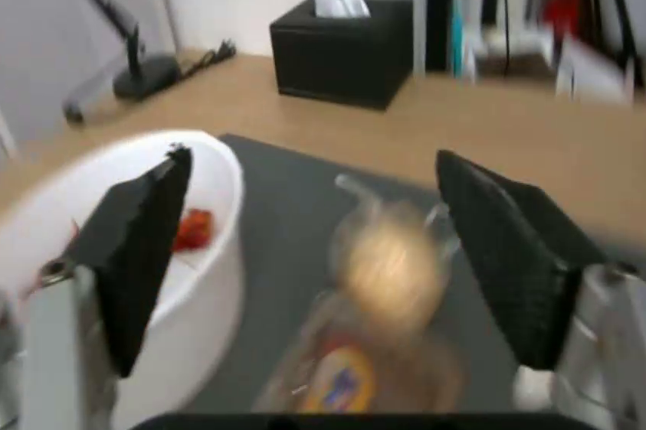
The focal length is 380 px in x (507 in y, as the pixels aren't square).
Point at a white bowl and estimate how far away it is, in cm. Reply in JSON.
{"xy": [194, 322], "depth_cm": 25.9}
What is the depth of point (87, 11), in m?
1.045
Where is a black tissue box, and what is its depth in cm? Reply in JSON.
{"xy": [345, 60], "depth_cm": 56.0}
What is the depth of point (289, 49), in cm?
60.8
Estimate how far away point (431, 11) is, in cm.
71.6
